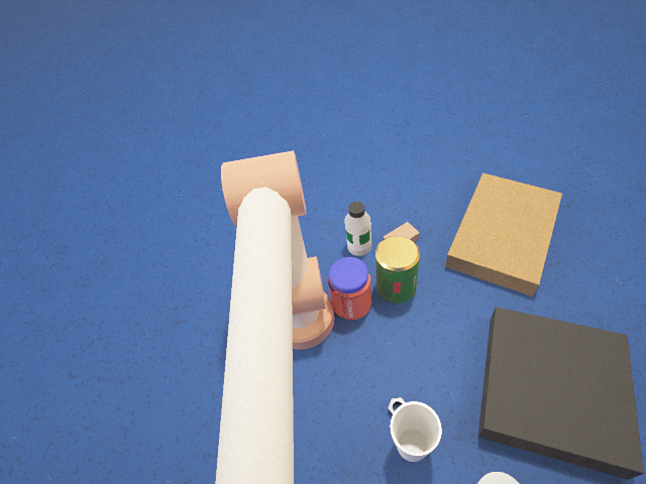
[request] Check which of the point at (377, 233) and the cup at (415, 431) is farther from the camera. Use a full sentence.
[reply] Ranking the point at (377, 233) and the cup at (415, 431) by depth, the farther comes out as the point at (377, 233).
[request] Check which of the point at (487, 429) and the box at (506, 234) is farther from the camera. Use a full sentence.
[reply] Ranking the point at (487, 429) and the box at (506, 234) by depth, the farther comes out as the box at (506, 234).
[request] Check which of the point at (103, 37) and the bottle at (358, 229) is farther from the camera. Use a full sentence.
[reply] Ranking the point at (103, 37) and the bottle at (358, 229) by depth, the farther comes out as the point at (103, 37).
